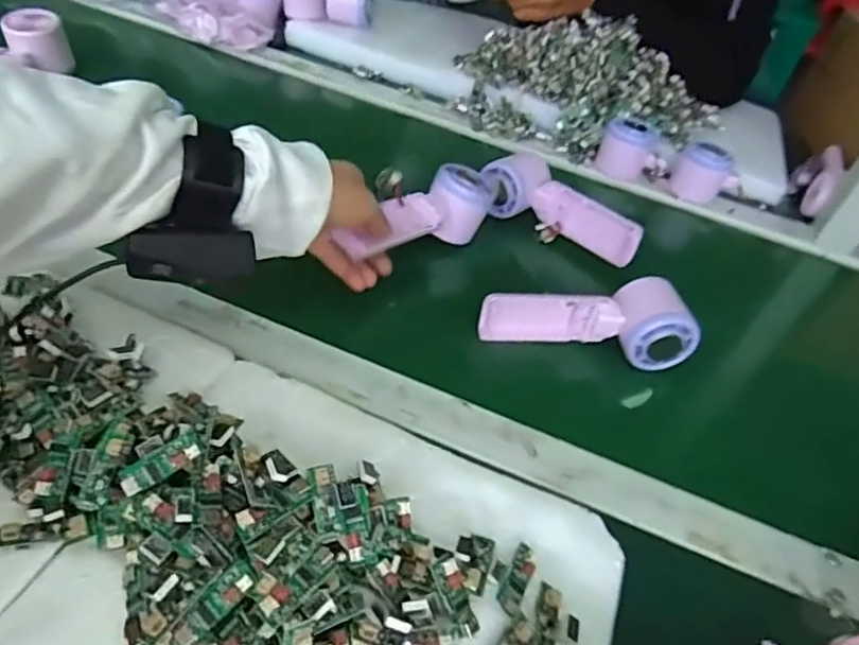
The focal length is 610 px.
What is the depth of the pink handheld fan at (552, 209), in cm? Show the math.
Opposite edges: (481, 169), (637, 248)
Real size ≈ 17.0 cm
Apparent size = √((637 − 481)² + (248 − 169)²) = 175 px
Distance = focal length × real size ÷ apparent size = 610 × 17.0 ÷ 175 = 59.3 cm
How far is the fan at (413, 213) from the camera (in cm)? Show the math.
Opposite edges: (350, 257), (484, 177)
Real size ≈ 13.2 cm
Apparent size = √((484 − 350)² + (257 − 177)²) = 156 px
Distance = focal length × real size ÷ apparent size = 610 × 13.2 ÷ 156 = 51.6 cm
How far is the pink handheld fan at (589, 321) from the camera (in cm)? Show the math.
Opposite edges: (478, 323), (698, 323)
Real size ≈ 17.7 cm
Apparent size = 698 − 478 = 220 px
Distance = focal length × real size ÷ apparent size = 610 × 17.7 ÷ 220 = 49.1 cm
